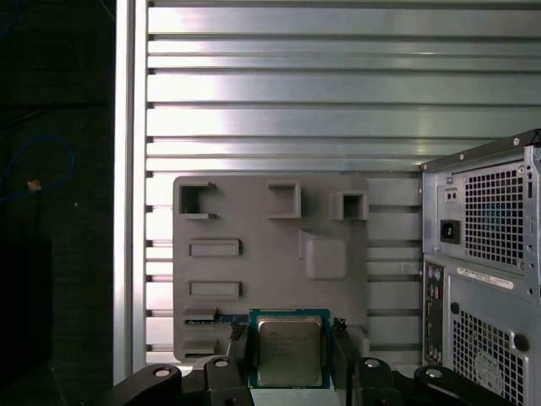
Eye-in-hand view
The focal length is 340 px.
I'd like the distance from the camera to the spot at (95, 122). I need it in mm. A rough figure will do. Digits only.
1233
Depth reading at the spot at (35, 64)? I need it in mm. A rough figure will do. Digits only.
1230
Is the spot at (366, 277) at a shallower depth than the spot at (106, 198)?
yes
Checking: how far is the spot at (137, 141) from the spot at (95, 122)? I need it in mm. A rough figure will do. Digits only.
1014
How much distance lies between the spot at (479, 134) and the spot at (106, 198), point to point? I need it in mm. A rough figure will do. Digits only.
1198
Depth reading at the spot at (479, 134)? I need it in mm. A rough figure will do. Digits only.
387
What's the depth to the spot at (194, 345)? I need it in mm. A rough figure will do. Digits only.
360
